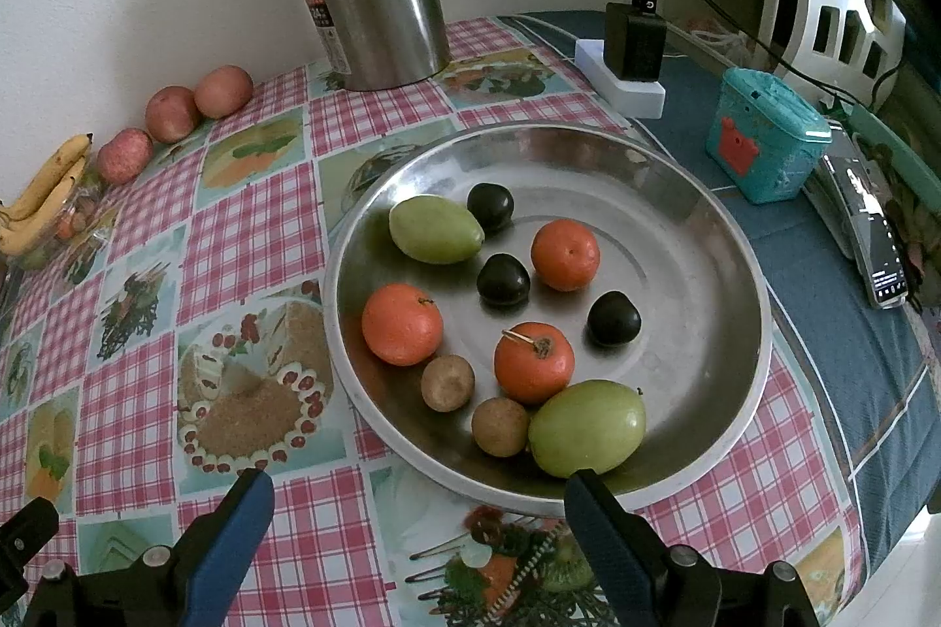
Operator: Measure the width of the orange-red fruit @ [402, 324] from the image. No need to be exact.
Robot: 0.04 meters
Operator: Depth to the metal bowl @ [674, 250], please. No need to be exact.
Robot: 0.20 meters
